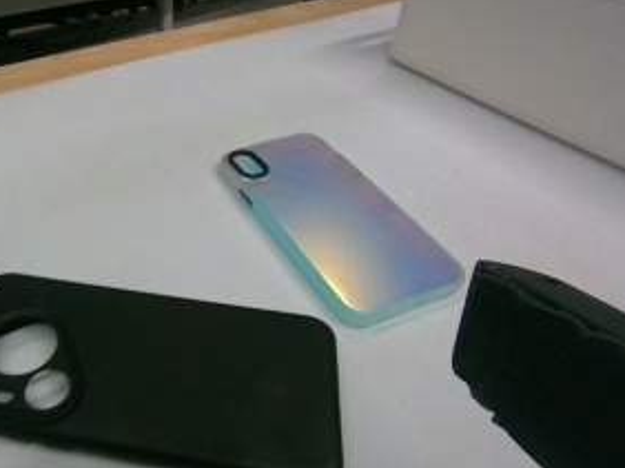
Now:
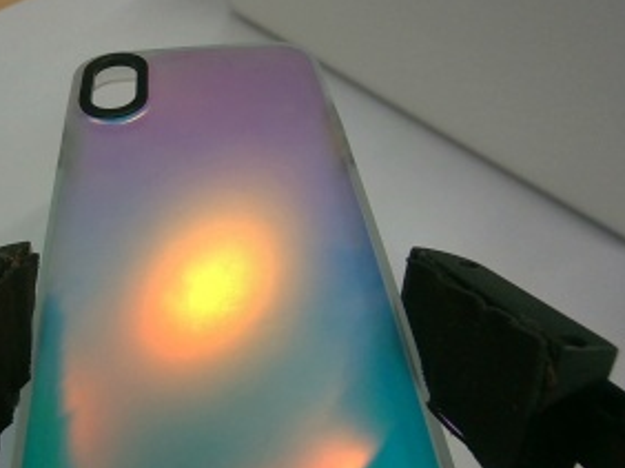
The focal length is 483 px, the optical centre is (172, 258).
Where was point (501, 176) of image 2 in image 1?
[598, 163]
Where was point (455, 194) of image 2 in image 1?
[564, 168]
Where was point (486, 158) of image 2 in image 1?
[586, 151]
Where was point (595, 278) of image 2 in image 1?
out of view
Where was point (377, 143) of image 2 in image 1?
[504, 137]
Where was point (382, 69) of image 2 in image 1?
[509, 92]
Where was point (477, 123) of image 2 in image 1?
[581, 124]
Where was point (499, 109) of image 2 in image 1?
[600, 112]
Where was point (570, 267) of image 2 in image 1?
out of view
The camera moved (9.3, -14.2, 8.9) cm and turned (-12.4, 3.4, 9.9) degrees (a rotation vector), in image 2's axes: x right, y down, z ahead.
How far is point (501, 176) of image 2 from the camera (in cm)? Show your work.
Same point in image 1: (598, 163)
Lens distortion: small
With the camera's turn undone = (598, 163) rotated by (12.4, -3.4, -9.9) degrees = (550, -18)
Parallax in y = -18 − 176 = -194 px
Pixels from centre = -18 − 258 = -276 px
Depth = (focal length × move down − pixels from centre × move ahead) / parallax = (483 × (-14.2) − (-276) × 8.9) / (-194) = (-6858.6 − (-2456.4)) / (-194) = -4402.2 / (-194) = 22.7 cm
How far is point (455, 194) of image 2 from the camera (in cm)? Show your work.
Same point in image 1: (564, 168)
Lens distortion: small
With the camera's turn undone = (564, 168) rotated by (12.4, -3.4, -9.9) degrees = (517, -7)
Parallax in y = -7 − 194 = -201 px
Pixels from centre = -7 − 258 = -265 px
Depth = (focal length × move down − pixels from centre × move ahead) / parallax = (483 × (-14.2) − (-265) × 8.9) / (-201) = (-6858.6 − (-2358.5)) / (-201) = -4500.1 / (-201) = 22.4 cm
